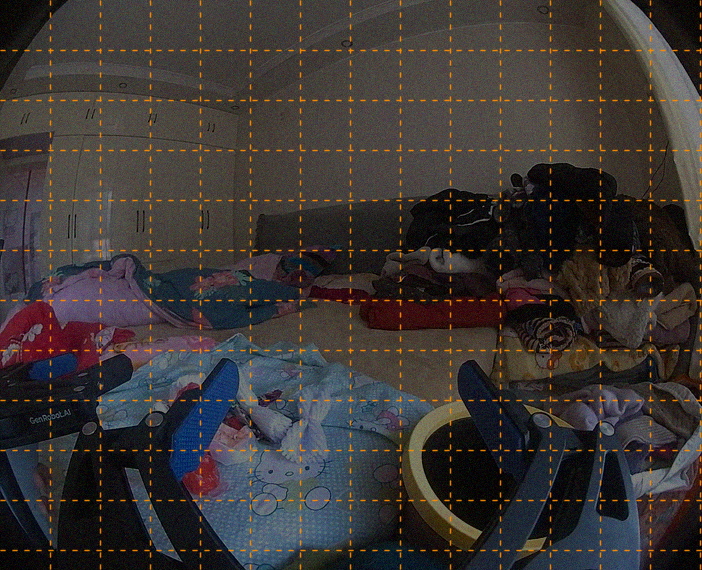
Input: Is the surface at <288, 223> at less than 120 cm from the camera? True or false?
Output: False.
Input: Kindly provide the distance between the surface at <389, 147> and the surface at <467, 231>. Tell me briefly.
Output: Approximately 120 cm.
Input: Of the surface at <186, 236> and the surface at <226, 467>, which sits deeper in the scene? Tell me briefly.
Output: The surface at <186, 236> is the more distant one.
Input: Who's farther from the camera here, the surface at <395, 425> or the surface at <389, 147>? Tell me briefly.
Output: the surface at <389, 147>
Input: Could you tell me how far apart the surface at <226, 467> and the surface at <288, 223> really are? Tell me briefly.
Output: Close to 215 cm.
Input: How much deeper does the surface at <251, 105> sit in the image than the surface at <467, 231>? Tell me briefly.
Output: It's 164 cm deeper.
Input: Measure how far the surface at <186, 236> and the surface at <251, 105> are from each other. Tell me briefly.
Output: I'd say 180 cm.
